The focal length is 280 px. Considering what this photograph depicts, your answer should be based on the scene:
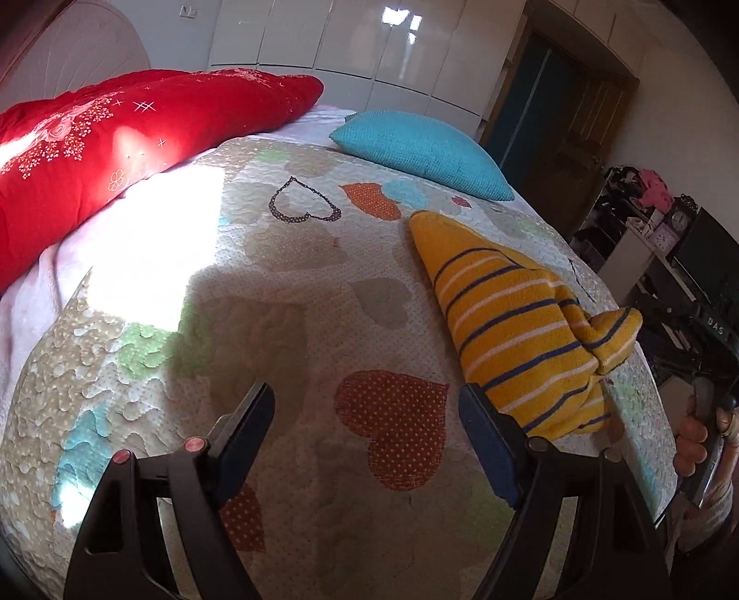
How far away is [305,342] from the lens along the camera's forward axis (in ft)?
0.720

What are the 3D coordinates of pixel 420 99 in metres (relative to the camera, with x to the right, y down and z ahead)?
(0.379, -1.475, 1.581)

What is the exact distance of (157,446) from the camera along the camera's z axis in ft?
0.410

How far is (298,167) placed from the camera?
442mm

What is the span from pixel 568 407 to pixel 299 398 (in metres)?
0.208

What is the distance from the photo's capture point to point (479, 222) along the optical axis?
0.483 m

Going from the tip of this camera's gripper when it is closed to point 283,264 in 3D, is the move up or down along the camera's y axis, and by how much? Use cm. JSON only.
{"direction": "up", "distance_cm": 8.0}

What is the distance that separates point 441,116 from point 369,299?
6.720 feet

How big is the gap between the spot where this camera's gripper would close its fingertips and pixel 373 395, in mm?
75

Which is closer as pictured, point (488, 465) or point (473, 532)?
point (488, 465)

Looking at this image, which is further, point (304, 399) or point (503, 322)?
point (503, 322)

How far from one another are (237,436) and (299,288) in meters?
0.193

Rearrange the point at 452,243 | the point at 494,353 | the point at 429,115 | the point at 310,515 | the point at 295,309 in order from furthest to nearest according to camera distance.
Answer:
1. the point at 429,115
2. the point at 452,243
3. the point at 295,309
4. the point at 494,353
5. the point at 310,515

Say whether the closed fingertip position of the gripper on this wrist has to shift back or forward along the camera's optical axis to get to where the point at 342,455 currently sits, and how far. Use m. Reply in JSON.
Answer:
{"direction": "forward", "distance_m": 0.033}

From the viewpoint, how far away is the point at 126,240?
0.235 metres

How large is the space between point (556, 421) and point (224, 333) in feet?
0.893

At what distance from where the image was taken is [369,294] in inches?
10.88

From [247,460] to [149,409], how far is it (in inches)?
4.83

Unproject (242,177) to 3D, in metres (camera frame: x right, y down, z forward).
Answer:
(-0.195, -0.208, 0.383)

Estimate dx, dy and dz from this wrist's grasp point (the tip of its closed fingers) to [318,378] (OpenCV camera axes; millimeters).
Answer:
(-34, 15, 70)

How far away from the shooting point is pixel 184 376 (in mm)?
167

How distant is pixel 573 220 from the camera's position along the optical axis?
2005 mm

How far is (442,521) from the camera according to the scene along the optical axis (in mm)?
140

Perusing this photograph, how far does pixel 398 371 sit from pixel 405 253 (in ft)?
0.561

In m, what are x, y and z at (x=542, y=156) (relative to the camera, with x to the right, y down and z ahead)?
(1.985, -1.723, 2.405)

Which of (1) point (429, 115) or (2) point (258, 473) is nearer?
(2) point (258, 473)

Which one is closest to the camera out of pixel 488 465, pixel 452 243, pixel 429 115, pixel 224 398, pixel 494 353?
pixel 488 465
